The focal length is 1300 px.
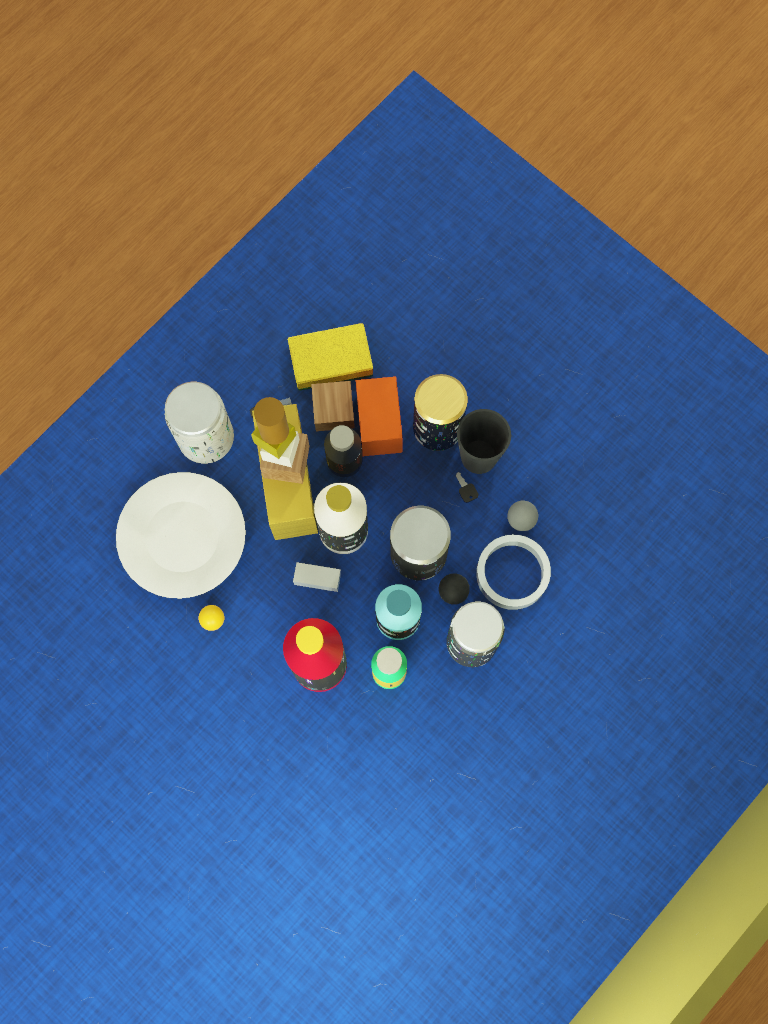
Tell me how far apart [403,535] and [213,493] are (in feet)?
0.910

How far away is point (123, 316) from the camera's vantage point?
8.194 ft

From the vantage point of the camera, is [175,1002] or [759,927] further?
[175,1002]

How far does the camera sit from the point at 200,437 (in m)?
1.625

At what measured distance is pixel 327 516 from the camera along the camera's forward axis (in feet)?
5.149

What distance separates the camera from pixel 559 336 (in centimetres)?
177.1

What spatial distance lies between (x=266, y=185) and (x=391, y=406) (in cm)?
104.7

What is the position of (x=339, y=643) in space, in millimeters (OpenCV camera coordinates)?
(-52, 152, 1511)

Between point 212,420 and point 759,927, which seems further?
point 212,420

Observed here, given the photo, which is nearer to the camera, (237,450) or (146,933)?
(146,933)

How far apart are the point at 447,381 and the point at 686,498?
1.184 feet

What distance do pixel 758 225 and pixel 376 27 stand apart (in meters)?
0.865

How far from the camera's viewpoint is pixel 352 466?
1685 millimetres

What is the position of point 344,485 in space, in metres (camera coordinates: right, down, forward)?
(-0.048, -0.032, 1.588)

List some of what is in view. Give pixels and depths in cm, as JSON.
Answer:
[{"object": "jar", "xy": [199, 422], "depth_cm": 161.1}, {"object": "cylinder", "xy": [271, 420], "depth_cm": 144.9}]

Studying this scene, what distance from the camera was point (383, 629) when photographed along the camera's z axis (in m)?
1.631

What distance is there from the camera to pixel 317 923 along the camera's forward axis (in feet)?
5.207

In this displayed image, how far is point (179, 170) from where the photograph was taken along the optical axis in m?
2.572
